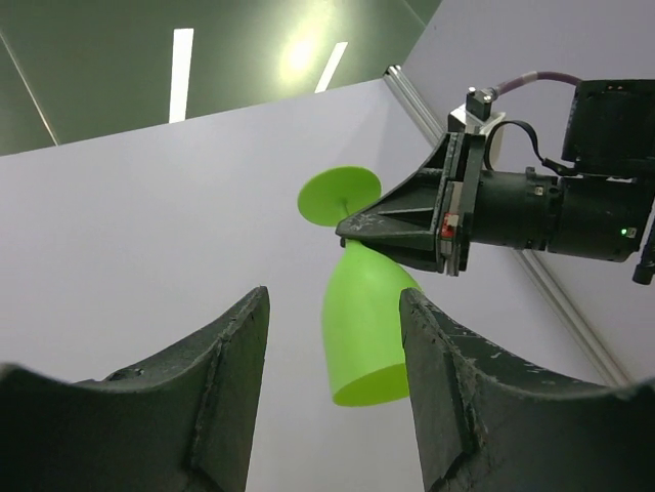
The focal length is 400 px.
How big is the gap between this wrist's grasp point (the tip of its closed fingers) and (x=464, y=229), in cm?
15.8

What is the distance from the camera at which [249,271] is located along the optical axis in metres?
0.577

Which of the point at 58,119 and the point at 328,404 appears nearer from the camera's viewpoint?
the point at 328,404

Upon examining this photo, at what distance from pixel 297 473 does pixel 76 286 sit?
35.4 cm

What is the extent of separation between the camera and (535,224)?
27.6cm

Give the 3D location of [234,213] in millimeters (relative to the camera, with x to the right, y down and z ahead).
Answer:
(-149, -50, 608)

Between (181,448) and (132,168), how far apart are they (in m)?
0.595

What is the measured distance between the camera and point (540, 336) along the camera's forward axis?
74.0 centimetres

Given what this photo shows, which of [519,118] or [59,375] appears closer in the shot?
[59,375]

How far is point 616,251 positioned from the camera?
0.265 m

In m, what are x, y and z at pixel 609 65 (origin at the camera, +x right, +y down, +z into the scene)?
(0.400, -0.262, 0.571)

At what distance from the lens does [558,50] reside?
618 mm

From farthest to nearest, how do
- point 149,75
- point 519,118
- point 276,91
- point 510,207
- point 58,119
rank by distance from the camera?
point 276,91
point 149,75
point 58,119
point 519,118
point 510,207

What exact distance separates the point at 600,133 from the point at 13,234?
0.606 meters

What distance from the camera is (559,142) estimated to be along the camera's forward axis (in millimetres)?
665

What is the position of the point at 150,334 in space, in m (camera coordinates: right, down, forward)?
(-0.225, 0.109, 0.491)

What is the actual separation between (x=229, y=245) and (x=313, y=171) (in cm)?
21.0

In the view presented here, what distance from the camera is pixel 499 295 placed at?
0.746 m

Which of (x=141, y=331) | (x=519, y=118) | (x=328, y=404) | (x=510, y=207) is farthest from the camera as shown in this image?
(x=519, y=118)

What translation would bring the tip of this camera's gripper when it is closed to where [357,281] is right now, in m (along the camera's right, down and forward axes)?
(0.015, 0.003, 0.109)

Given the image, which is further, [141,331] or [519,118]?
[519,118]

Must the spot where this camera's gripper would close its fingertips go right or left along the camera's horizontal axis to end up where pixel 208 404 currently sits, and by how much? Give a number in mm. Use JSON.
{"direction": "left", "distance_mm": 26}

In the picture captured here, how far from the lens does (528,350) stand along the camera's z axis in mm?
716

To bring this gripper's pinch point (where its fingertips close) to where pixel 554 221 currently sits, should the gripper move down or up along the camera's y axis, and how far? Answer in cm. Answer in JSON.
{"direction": "up", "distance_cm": 3.6}

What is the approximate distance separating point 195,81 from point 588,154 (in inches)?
71.49

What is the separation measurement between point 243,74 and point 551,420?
2.028m

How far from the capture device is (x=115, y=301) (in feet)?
1.613
